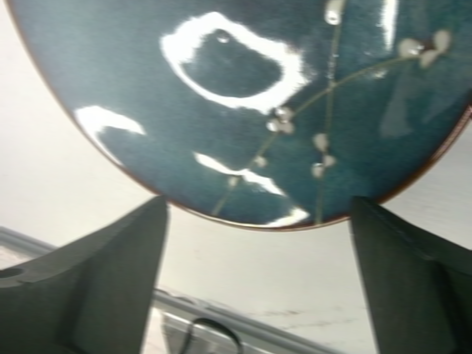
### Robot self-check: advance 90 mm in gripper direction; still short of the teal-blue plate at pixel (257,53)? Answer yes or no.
No

